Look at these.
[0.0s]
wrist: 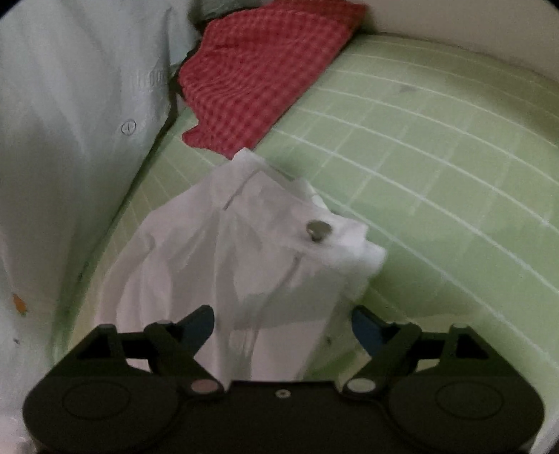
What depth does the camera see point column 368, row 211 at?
~18.9cm
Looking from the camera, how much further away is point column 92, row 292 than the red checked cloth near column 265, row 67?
~10.0cm
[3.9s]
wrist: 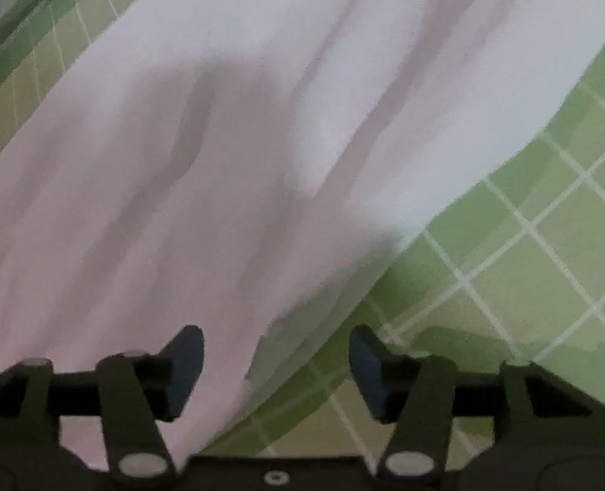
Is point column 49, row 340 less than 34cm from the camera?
yes
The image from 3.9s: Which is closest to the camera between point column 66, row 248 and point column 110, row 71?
point column 66, row 248
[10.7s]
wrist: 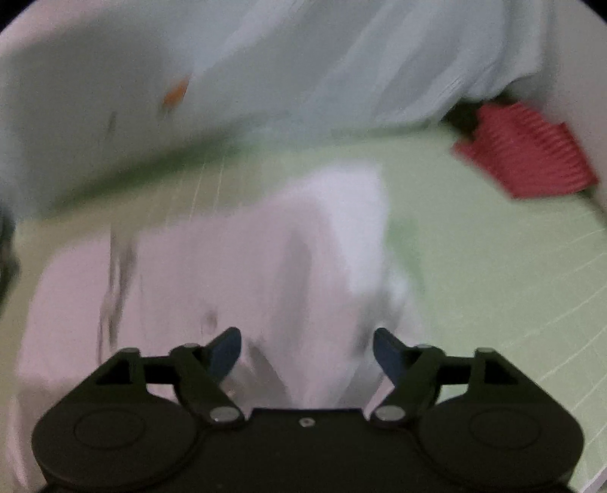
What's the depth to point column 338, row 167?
~40.4cm
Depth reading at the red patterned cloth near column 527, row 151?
~35.3cm
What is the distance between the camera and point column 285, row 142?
~47.2cm
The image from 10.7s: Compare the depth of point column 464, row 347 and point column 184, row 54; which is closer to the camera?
point column 464, row 347
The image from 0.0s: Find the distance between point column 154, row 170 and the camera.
~42.5cm
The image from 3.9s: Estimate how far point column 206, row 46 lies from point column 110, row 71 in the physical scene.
~9.2cm
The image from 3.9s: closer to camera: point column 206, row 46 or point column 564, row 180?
point column 564, row 180
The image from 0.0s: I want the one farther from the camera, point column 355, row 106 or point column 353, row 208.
point column 355, row 106
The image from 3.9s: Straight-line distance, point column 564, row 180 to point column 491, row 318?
~7.0cm
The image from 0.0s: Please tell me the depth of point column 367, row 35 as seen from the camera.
~29.1cm
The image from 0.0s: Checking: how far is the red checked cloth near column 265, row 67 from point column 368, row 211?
~23.3cm
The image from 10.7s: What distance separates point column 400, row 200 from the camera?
~34.3cm
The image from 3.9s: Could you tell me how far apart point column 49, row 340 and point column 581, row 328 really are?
~27.9cm
